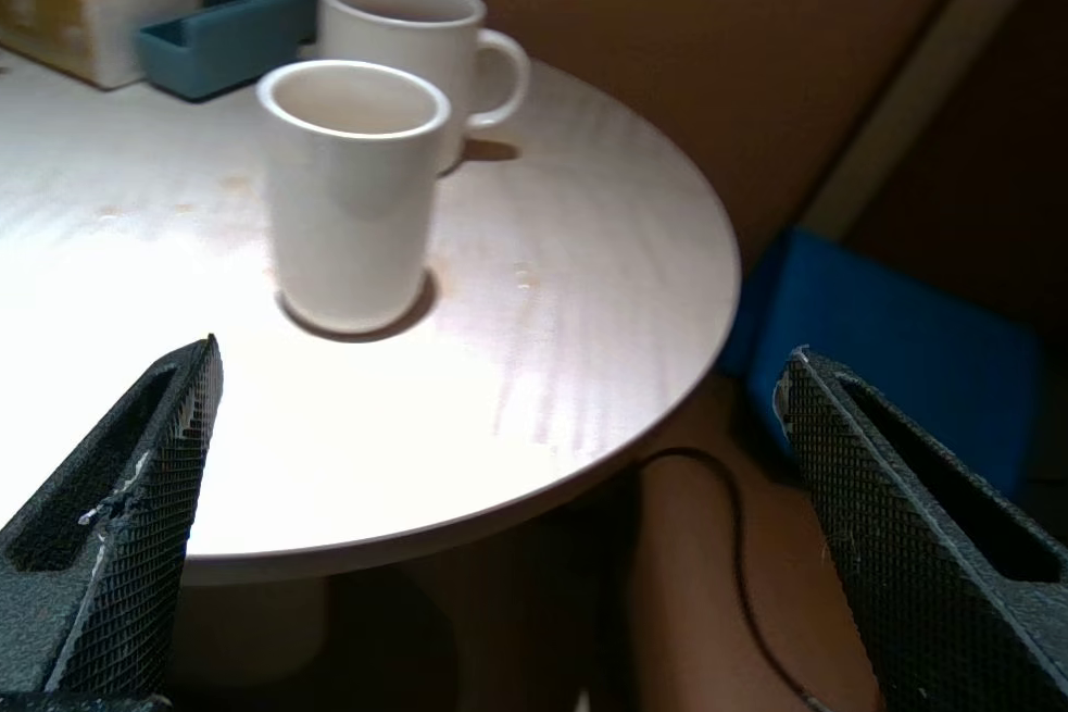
I'd like to know the width of the plain white cup @ (329, 214). ~6.8 cm
In the real world, how long is the plain white cup @ (329, 214)? ~11.5 cm
Which is further into the scene, the plain white cup @ (329, 214) or the handle @ (493, 40)? The handle
